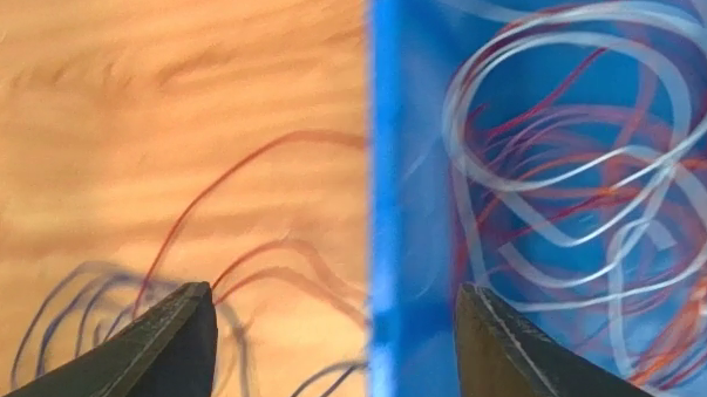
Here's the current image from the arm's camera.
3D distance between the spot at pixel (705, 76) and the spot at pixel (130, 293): 33.6 cm
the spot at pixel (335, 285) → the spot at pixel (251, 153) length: 9.2 cm
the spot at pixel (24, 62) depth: 50.3 cm
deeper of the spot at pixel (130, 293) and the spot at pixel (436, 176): the spot at pixel (130, 293)
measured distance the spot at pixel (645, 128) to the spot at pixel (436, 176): 10.0 cm
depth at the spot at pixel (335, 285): 41.4 cm
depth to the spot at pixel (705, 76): 34.3 cm
